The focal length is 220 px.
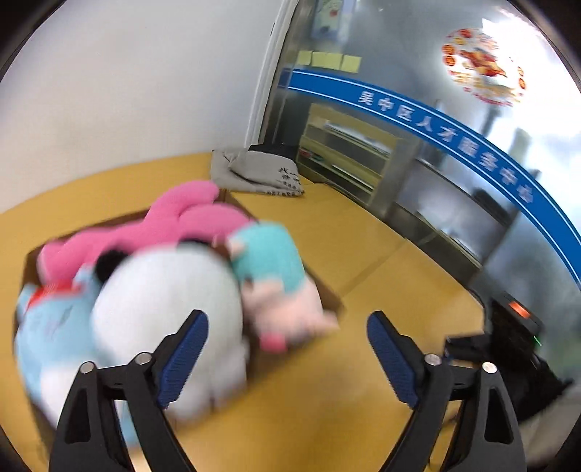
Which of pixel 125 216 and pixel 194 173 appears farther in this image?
pixel 194 173

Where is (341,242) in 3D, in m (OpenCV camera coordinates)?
(0.141, -0.011, 0.567)

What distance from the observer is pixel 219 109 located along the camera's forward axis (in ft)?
2.50

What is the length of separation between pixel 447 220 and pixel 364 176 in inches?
13.70

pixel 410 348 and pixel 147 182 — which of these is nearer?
pixel 410 348

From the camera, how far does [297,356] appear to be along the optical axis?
0.31 meters

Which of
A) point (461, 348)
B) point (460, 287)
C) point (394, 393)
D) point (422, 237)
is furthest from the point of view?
point (422, 237)

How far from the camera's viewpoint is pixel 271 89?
0.83m

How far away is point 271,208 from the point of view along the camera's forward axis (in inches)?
23.96

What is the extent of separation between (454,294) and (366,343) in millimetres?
402

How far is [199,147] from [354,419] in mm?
1003

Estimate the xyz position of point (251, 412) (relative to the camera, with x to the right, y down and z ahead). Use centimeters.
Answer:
(-4.5, 21.3, 22.4)

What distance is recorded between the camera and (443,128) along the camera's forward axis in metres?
0.48

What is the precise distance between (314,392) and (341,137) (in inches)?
32.60

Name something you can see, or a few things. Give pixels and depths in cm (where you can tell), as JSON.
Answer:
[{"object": "cardboard box", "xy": [329, 300]}, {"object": "folded grey cloth", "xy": [261, 174], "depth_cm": 68.4}]

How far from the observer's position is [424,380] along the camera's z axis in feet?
0.20

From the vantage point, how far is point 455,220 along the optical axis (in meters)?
0.58

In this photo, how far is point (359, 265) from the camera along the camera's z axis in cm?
51.0
